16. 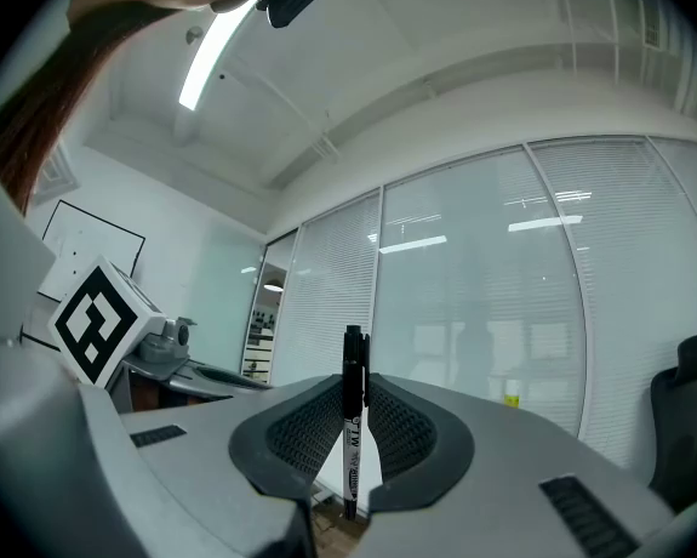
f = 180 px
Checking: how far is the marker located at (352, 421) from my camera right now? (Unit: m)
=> The scene depth at the marker located at (352, 421) is 0.09 m.
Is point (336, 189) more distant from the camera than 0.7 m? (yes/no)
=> Yes.
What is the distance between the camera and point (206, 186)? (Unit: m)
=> The camera sees point (206, 186) at a depth of 2.09 m.
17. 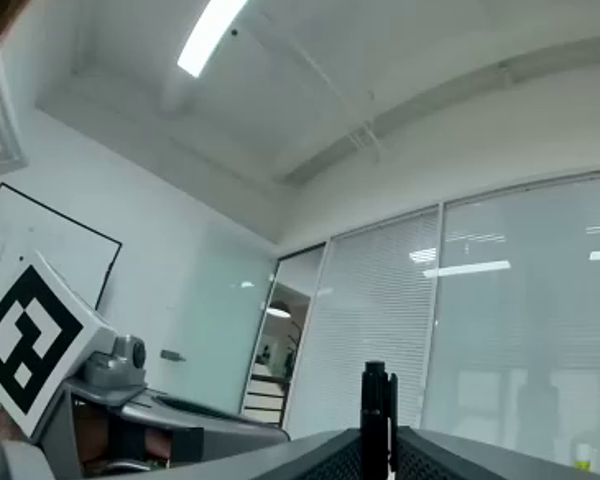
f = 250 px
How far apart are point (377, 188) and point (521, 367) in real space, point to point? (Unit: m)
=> Point (377, 188) and point (521, 367) sit about 1.72 m from each other.
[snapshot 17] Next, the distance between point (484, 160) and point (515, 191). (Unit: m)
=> From point (484, 160) to point (515, 191) it is 0.35 m.
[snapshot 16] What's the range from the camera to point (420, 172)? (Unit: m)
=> In camera coordinates, point (420, 172) has a depth of 1.16 m.
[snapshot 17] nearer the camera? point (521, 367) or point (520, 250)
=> In the depth comparison of point (521, 367) and point (520, 250), the closer one is point (521, 367).
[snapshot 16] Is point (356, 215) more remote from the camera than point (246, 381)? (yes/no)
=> Yes.
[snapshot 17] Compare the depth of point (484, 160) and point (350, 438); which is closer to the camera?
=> Of point (484, 160) and point (350, 438), the shallower in depth is point (350, 438).
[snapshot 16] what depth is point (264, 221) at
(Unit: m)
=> Seen from the camera, point (264, 221) lies at a depth of 2.66 m.
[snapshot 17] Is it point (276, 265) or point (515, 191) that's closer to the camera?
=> Of point (515, 191) and point (276, 265), the one nearer the lens is point (515, 191).
